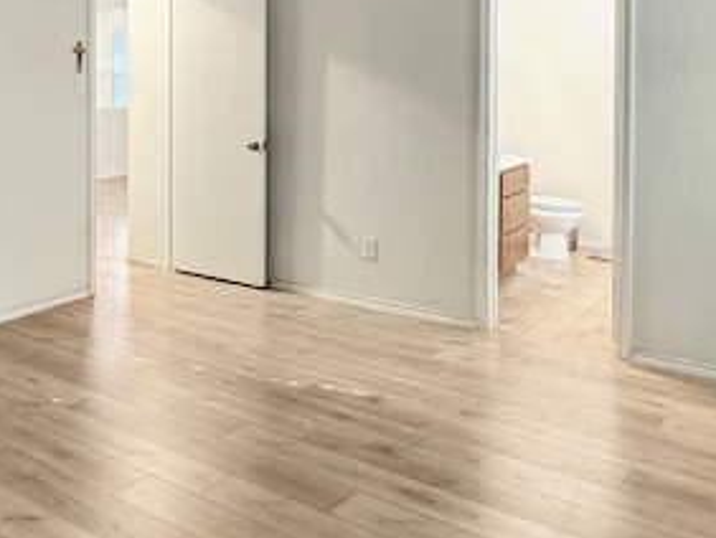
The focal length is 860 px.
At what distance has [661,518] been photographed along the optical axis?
306 cm

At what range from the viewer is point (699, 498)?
3233 mm

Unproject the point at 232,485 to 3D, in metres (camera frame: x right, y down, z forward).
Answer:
(-0.45, 0.77, 3.04)

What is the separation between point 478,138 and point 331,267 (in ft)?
4.20

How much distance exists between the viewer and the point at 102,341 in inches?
181

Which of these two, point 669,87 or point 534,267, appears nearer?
point 669,87

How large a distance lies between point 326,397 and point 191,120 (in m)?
2.78

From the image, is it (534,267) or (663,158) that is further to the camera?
(534,267)

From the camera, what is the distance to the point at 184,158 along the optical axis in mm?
6068

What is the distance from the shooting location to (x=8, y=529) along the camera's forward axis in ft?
8.58

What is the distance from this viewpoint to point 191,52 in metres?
5.91

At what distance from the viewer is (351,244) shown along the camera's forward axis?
555 cm

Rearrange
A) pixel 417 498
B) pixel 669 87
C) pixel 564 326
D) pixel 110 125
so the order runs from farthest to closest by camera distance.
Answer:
pixel 110 125, pixel 564 326, pixel 669 87, pixel 417 498

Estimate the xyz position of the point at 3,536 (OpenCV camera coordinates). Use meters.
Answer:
(-1.11, 0.85, 2.57)

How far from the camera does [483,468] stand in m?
3.34

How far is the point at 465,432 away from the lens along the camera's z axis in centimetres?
367

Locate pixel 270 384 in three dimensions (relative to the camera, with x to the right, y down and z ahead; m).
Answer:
(-0.43, 0.55, 4.10)

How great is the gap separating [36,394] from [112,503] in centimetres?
115

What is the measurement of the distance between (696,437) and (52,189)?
143 inches

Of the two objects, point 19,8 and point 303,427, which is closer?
point 303,427

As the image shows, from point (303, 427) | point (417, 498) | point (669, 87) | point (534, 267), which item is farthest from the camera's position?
point (534, 267)

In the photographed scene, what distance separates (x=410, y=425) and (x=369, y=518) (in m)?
0.86

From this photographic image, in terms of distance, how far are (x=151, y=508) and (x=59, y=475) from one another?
0.43 metres
